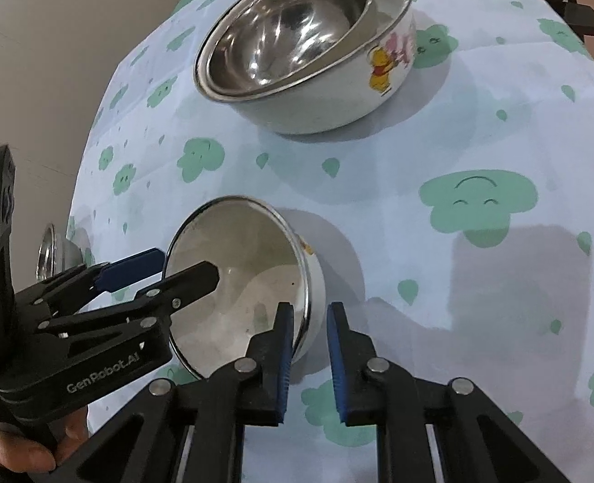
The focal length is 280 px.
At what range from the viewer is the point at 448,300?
0.13 metres

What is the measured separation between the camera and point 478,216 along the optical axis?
0.412ft

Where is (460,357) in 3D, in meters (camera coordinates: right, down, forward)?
(0.084, 0.060, 0.117)

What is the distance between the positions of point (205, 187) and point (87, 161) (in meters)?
0.41

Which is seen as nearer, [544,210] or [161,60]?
[544,210]

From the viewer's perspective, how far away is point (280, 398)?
0.202 feet

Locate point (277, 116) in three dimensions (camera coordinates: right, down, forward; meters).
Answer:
(-0.011, -0.070, 0.147)

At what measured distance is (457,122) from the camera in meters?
0.14

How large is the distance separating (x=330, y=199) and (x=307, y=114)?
0.05 m

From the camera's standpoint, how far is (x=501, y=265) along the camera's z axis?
0.12 m

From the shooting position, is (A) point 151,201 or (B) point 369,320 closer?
(B) point 369,320

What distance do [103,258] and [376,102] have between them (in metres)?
0.36

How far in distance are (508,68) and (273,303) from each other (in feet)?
0.73

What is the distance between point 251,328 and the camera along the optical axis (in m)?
0.16

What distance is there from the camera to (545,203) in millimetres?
106

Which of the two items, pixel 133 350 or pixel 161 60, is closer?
pixel 133 350

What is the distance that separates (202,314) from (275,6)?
0.760 feet

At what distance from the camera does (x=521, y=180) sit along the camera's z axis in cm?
11.5

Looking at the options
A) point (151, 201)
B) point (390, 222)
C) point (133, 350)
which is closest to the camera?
point (133, 350)

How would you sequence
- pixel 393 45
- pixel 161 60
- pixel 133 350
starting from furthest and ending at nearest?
pixel 161 60 → pixel 393 45 → pixel 133 350

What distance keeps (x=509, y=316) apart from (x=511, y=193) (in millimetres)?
66

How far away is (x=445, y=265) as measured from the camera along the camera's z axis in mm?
131

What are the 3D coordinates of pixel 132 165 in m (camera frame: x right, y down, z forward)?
(-0.211, -0.096, 0.304)
